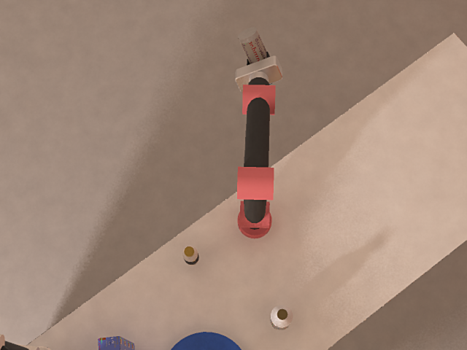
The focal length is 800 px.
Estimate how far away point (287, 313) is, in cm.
229.2
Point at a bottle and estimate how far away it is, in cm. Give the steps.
Position in the image: (281, 317)
Endpoints: (281, 305), (281, 329)
Apparent span = 329 - 305 = 24 px
Physical span ≈ 7.2 cm
Distance from the camera = focal length × physical span / apparent span = 800 × 7.2 / 24 = 240.0 cm
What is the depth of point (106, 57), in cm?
341.4
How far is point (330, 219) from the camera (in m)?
2.495
